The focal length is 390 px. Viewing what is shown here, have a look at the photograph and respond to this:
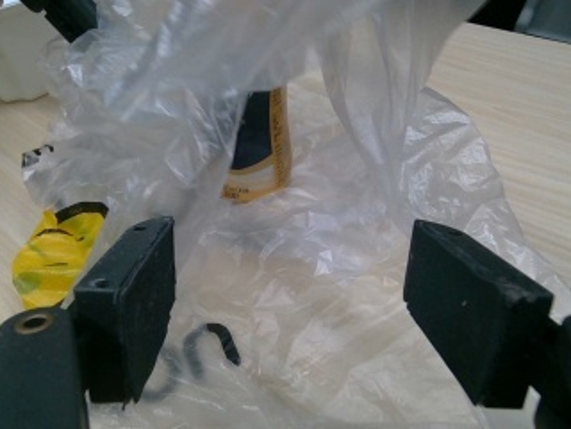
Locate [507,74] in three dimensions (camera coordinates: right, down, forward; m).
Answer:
(0.210, -0.133, 0.385)

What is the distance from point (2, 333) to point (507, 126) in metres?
0.363

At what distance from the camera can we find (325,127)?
0.305 metres

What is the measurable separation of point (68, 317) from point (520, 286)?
0.252 ft

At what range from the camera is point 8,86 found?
0.317m

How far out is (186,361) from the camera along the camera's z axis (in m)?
0.182

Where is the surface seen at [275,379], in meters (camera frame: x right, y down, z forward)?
(-0.005, 0.076, 0.178)

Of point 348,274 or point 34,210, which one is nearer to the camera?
point 348,274

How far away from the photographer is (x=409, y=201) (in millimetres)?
241

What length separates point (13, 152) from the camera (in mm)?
286

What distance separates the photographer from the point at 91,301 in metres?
0.063

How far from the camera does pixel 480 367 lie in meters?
0.074

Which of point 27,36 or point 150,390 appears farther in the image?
point 27,36

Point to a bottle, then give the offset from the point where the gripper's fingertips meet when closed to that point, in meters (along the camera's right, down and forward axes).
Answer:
(263, 145), offset (-0.013, -0.047, 0.114)

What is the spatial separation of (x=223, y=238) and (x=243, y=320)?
0.178 ft

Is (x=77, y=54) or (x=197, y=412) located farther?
(x=77, y=54)

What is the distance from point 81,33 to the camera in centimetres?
21.8

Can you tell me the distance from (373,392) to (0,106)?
0.380 metres
